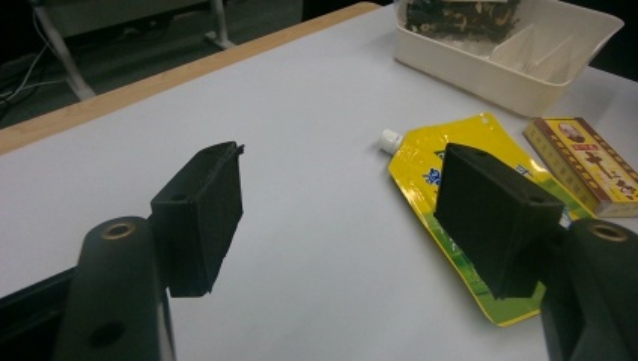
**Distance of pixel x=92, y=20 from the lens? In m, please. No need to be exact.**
1.41

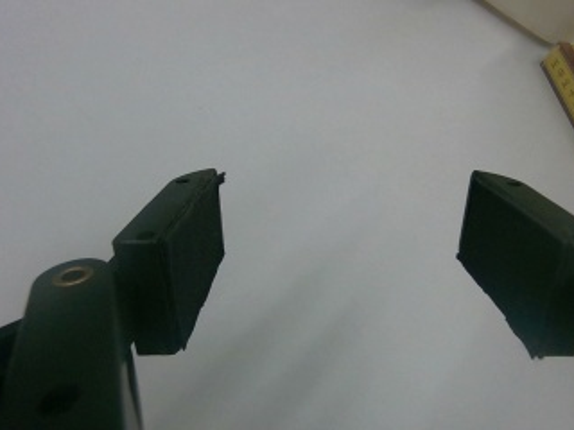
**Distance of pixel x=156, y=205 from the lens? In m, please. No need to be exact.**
0.09

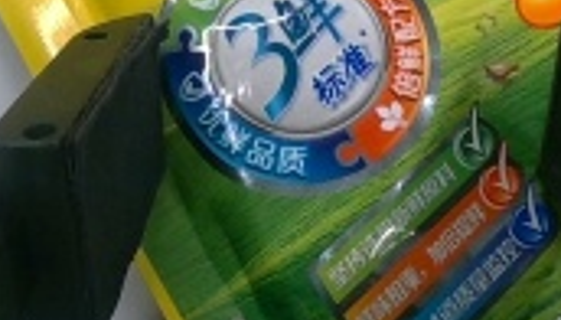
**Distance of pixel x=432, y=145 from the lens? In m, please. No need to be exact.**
0.10

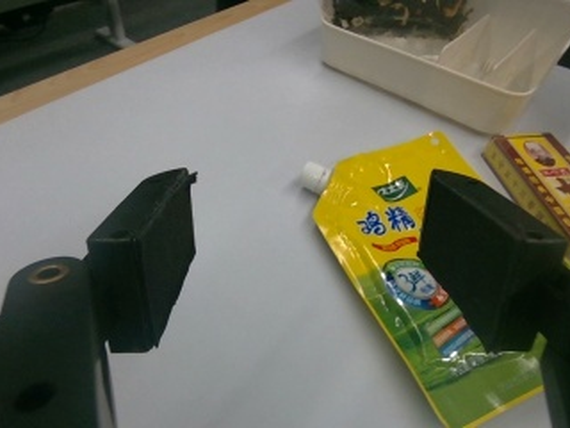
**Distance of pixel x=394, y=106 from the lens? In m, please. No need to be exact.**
0.40

